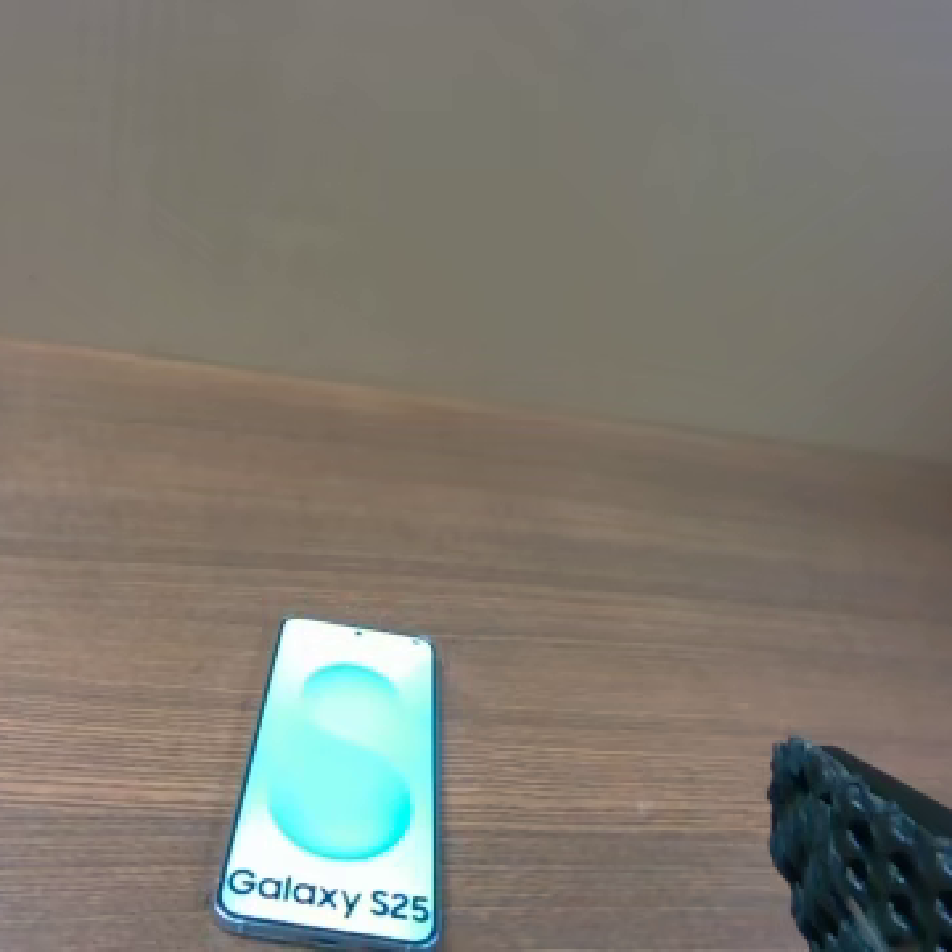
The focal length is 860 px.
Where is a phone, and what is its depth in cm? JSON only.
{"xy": [331, 858], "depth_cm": 28.1}
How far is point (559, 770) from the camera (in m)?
0.343
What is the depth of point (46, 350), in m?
0.579
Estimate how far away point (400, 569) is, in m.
0.441
